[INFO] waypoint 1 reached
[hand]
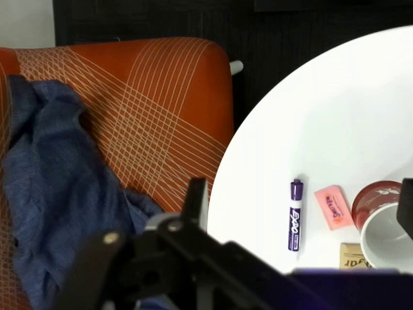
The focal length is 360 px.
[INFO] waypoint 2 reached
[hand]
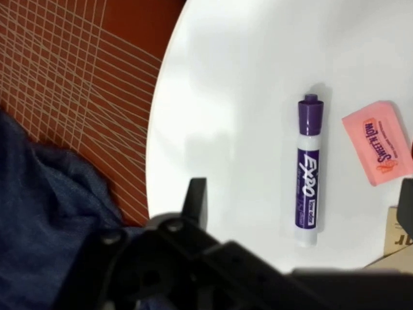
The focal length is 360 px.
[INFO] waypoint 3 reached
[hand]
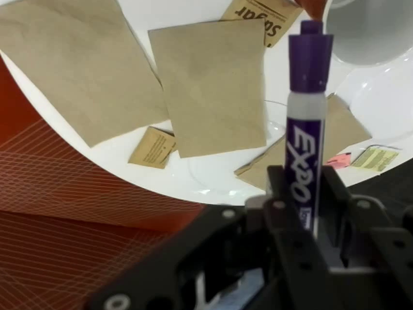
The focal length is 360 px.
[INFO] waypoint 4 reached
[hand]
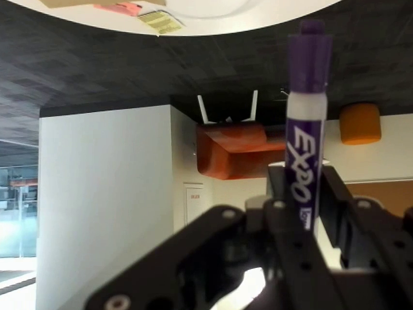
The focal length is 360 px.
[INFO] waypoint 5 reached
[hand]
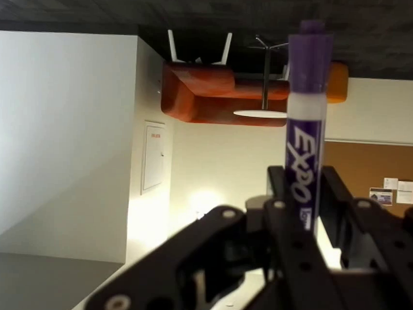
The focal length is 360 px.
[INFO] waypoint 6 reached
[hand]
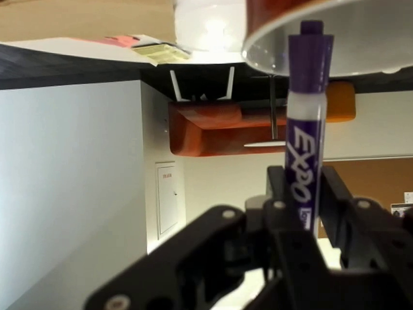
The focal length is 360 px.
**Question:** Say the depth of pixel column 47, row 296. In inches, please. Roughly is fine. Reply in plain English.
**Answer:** The estimated depth of pixel column 47, row 296 from the camera is 140 inches.

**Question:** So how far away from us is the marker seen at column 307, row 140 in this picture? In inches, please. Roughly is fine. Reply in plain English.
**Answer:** Looking through the camera, the marker seen at column 307, row 140 is about 6 inches away.

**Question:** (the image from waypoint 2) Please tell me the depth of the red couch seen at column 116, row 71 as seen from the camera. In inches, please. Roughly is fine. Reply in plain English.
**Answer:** From where the picture was taken, the red couch seen at column 116, row 71 is about 21 inches away.

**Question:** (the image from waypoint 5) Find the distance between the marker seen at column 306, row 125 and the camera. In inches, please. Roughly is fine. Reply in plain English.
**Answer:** The marker seen at column 306, row 125 appears at a camera distance of 6 inches.

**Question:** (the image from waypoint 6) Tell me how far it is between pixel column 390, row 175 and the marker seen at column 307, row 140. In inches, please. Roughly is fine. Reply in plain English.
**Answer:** Pixel column 390, row 175 and the marker seen at column 307, row 140 sit about 183 inches from each other.

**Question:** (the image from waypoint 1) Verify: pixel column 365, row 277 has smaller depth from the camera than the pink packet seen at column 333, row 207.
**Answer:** Yes

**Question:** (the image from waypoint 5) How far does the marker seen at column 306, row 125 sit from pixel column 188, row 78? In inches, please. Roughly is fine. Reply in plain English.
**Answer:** The vector from pixel column 188, row 78 to the marker seen at column 306, row 125 has a length of 141 inches.

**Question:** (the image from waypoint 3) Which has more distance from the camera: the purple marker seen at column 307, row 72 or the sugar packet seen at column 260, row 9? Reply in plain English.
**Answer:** Ranking the sugar packet seen at column 260, row 9 and the purple marker seen at column 307, row 72 by depth, the farther comes out as the sugar packet.

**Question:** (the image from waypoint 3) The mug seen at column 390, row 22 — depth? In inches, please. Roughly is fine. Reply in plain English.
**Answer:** Relative to the camera, the mug seen at column 390, row 22 sits at a depth of 11 inches.

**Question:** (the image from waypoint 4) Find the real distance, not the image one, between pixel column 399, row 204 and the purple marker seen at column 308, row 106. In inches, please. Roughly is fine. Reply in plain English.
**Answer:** The estimated distance from the purple marker seen at column 308, row 106 to pixel column 399, row 204 is 184 inches.

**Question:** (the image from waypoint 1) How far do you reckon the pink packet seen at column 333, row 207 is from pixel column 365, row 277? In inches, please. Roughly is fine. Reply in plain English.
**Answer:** distance from the pink packet seen at column 333, row 207 to pixel column 365, row 277 is roughly 17 inches

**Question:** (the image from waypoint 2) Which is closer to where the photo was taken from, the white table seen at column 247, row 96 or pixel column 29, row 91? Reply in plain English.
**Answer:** For the white table seen at column 247, row 96 versus pixel column 29, row 91, closer to the camera is the white table seen at column 247, row 96.

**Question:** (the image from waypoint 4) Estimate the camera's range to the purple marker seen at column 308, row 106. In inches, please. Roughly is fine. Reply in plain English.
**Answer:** The purple marker seen at column 308, row 106 lies at roughly 6 inches from the camera.

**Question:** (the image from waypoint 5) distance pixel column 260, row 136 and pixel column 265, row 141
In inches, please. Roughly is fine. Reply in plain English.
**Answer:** Straight-line distance, pixel column 260, row 136 to pixel column 265, row 141: 3 inches.

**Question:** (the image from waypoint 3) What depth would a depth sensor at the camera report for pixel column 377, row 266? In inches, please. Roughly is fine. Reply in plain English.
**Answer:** Looking through the camera, pixel column 377, row 266 is about 4 inches away.

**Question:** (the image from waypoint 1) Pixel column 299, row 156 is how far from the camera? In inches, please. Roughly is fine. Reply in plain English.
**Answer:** The distance between the lens and pixel column 299, row 156 is 19 inches.

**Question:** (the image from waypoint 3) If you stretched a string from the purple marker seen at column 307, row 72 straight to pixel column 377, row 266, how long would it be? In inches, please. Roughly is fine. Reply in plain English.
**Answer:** The 3D distance between the purple marker seen at column 307, row 72 and pixel column 377, row 266 comes to 3 inches.

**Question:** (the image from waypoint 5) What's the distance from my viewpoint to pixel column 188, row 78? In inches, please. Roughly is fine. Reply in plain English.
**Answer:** From the look of it, pixel column 188, row 78 is 144 inches from the camera.

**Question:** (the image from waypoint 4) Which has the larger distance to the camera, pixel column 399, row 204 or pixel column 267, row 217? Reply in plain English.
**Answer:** Of pixel column 399, row 204 and pixel column 267, row 217, the camera is farther from pixel column 399, row 204.

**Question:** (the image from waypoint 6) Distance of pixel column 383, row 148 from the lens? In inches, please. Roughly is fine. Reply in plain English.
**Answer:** Measured from the camera, pixel column 383, row 148 is 167 inches away.

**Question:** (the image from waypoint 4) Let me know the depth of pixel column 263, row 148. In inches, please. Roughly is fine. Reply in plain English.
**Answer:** The depth of pixel column 263, row 148 is 168 inches.

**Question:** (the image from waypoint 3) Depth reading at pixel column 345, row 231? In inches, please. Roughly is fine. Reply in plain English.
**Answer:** Pixel column 345, row 231 has a depth from the camera of 5 inches.

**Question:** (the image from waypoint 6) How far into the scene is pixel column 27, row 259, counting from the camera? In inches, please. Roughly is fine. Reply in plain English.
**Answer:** From the look of it, pixel column 27, row 259 is 141 inches from the camera.

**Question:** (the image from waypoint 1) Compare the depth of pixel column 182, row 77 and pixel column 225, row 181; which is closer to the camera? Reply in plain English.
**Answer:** From the camera's viewpoint, the closer of pixel column 182, row 77 and pixel column 225, row 181 is pixel column 225, row 181.

